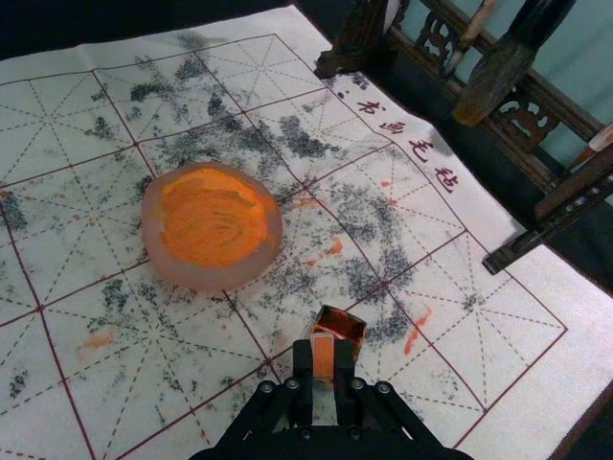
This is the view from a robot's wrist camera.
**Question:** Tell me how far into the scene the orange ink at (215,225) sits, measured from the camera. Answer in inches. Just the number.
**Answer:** 10.2

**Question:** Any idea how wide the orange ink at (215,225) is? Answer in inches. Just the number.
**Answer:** 2.6

